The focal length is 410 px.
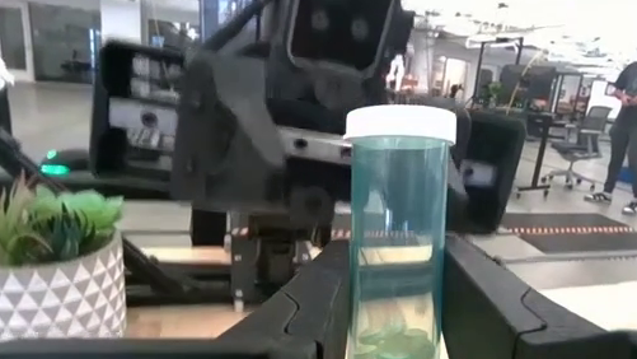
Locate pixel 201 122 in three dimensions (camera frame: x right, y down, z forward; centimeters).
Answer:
(-4.3, -2.1, 15.6)

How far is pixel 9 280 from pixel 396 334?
394 mm

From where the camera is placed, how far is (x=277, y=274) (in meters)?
0.58

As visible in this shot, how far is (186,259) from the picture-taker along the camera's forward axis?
0.66 meters

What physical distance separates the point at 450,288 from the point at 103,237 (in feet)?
1.37

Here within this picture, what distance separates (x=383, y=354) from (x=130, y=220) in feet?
10.23

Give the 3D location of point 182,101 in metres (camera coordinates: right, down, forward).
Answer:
(-0.050, -0.029, 0.155)

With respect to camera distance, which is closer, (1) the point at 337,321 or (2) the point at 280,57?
(1) the point at 337,321

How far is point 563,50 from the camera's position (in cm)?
464.6

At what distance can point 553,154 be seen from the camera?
15.954 ft

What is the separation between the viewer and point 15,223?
0.38 meters

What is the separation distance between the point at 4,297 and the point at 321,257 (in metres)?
0.40

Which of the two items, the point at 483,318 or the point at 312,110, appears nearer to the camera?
the point at 483,318

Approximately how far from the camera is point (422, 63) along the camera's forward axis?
500.1 centimetres

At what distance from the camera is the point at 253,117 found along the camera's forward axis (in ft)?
0.48

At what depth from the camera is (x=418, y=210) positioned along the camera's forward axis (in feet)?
0.31

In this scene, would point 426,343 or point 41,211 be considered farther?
point 41,211

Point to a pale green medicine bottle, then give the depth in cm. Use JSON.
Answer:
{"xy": [399, 248], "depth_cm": 9.4}
